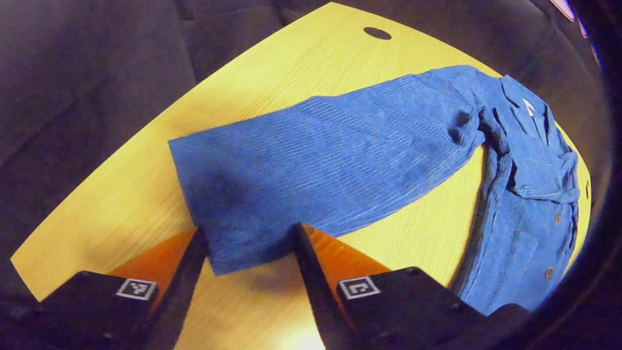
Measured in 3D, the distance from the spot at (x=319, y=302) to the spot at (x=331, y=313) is 0.019 m.
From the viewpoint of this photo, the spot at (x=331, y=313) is 0.082 m away.
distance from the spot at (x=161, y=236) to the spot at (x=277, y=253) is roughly 0.085 m
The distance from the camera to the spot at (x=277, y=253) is 0.159 m.
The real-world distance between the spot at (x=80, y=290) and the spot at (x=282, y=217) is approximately 0.139 m.
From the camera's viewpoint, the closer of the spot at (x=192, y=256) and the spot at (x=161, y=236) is the spot at (x=192, y=256).
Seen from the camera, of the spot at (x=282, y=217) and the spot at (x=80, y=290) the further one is the spot at (x=282, y=217).
